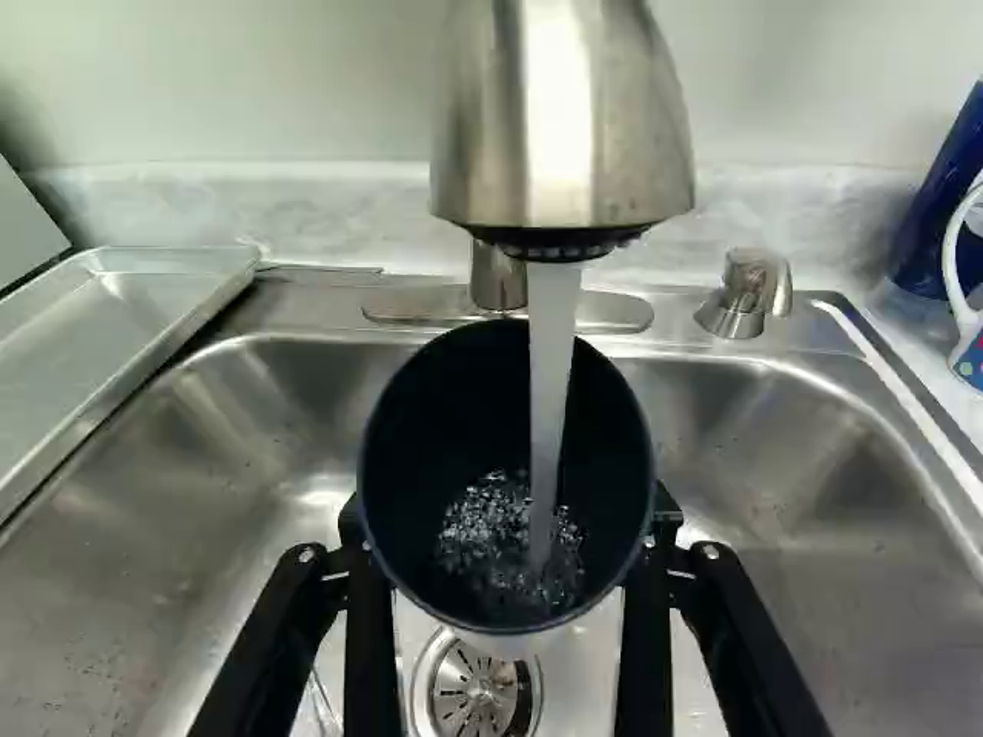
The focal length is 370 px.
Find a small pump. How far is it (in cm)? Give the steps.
Pixel: (748, 292)
Edges: (728, 339), (774, 252)
Apparent span = √((774 - 728)² + (339 - 252)²) = 98 px
Actual span ≈ 6.9 cm
Distance from the camera = focal length × actual span / apparent span = 370 × 6.9 / 98 = 26.1 cm
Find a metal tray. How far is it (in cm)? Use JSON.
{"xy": [115, 330], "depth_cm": 33.2}
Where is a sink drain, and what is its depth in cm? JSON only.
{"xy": [469, 691], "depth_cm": 31.5}
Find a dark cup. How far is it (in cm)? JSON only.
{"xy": [403, 461], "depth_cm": 13.4}
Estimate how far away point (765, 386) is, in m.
0.28
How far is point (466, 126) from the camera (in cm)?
6.4
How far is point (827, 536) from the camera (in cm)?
26.9
